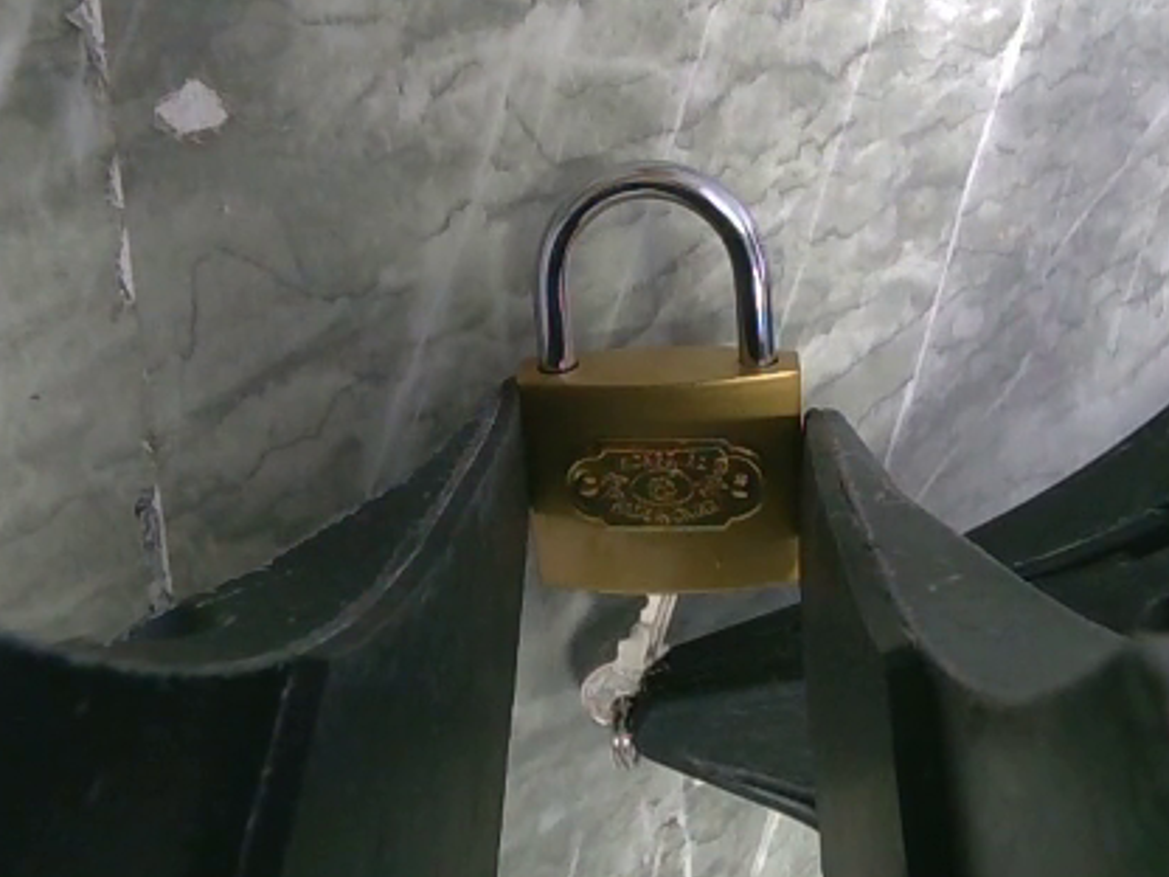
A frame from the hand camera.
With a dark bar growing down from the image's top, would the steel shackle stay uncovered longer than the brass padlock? no
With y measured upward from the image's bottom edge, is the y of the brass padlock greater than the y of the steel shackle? no
